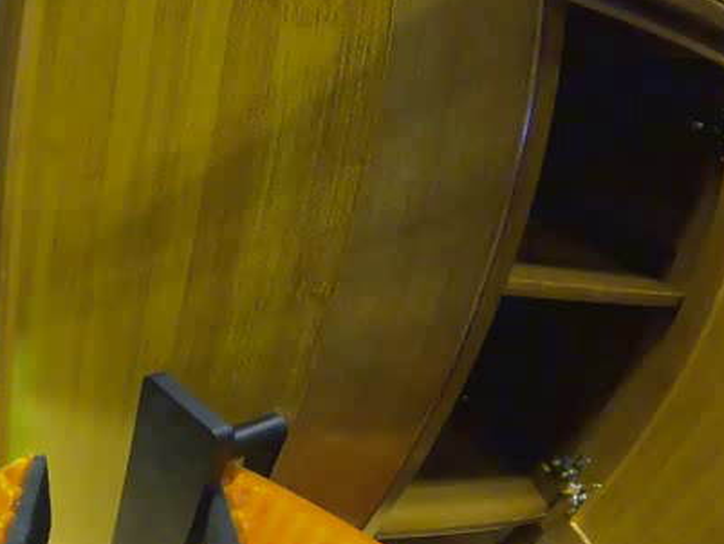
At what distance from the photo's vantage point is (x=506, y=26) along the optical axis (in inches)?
4.08

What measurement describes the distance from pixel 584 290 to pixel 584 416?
0.665 feet

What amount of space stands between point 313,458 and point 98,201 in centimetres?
14.2

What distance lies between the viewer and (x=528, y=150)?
4.34 inches

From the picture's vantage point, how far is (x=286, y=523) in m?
0.110

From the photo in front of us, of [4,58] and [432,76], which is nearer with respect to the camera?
[432,76]

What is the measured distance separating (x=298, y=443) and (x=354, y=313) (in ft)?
0.154

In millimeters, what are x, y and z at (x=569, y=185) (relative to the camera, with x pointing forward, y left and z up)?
(585, -228, 91)

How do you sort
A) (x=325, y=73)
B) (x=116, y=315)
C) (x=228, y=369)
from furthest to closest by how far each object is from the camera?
(x=116, y=315) > (x=228, y=369) > (x=325, y=73)

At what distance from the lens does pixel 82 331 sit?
23.2 centimetres

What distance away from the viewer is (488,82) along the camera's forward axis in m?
0.110

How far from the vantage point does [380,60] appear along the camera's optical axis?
5.09 inches

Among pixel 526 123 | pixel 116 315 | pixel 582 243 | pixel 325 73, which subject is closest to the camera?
pixel 526 123

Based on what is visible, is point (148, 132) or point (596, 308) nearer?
point (148, 132)

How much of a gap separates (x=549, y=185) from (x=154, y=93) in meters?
0.524

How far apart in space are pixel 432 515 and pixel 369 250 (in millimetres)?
453

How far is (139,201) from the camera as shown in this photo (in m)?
0.193

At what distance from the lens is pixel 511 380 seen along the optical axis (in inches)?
25.62

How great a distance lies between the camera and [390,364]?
13.6 cm

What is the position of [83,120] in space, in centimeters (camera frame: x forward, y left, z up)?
(21.0, 11.3, 7.2)

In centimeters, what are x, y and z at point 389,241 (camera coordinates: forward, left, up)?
(13.1, -0.6, 0.8)

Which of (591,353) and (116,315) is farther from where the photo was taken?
(591,353)

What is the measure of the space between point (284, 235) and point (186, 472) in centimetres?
7.4
